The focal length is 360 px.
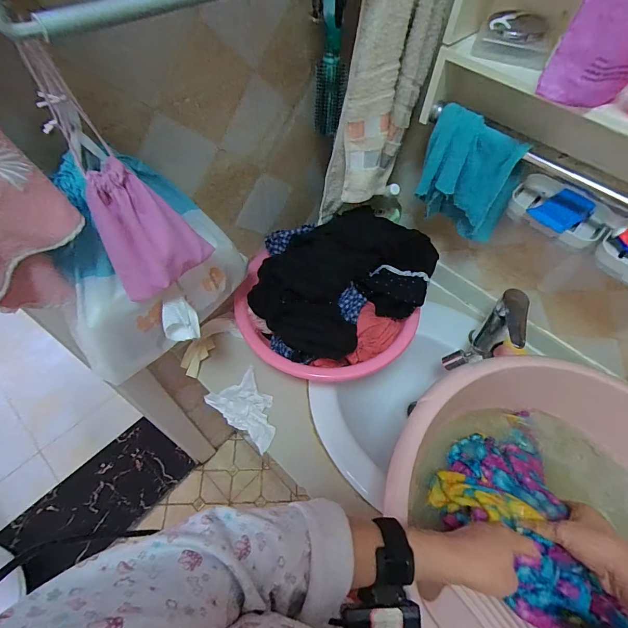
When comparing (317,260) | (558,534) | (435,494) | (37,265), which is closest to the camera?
(37,265)

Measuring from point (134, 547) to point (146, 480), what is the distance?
1178 mm

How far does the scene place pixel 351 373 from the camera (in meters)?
0.609

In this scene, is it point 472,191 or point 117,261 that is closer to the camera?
point 117,261

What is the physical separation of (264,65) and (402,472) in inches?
22.33

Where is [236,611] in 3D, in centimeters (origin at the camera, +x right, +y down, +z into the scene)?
(-5.6, 21.5, 25.8)

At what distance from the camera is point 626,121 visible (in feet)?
1.262

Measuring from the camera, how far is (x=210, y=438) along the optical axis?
4.125ft

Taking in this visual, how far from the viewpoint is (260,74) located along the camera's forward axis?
49.5 centimetres

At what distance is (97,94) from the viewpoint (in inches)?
14.28

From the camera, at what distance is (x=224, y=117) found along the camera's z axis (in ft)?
1.614

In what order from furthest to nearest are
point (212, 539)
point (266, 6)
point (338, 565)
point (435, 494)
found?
point (435, 494) > point (266, 6) > point (338, 565) > point (212, 539)

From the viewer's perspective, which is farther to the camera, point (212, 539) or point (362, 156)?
point (362, 156)

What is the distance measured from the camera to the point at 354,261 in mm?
621

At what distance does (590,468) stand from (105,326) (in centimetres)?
72.0

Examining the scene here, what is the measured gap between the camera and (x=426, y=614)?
37.1 centimetres

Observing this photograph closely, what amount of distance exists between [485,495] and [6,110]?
63.2 centimetres

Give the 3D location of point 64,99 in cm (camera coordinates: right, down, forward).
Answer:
(-20.4, -17.6, 29.2)

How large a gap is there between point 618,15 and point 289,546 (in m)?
0.546

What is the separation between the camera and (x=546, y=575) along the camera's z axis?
0.382 metres

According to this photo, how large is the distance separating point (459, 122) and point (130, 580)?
2.025 feet

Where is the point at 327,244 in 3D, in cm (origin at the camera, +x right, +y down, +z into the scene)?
(2.3, -11.6, 59.8)

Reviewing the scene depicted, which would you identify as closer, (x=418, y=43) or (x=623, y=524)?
(x=418, y=43)
